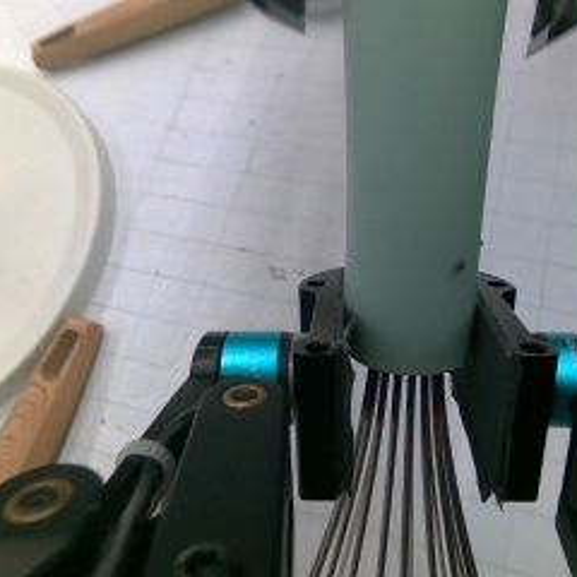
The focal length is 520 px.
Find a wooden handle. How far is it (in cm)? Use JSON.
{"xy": [37, 426], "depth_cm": 20.0}
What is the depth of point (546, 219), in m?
0.226
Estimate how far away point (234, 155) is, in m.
0.255
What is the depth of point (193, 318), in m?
0.227
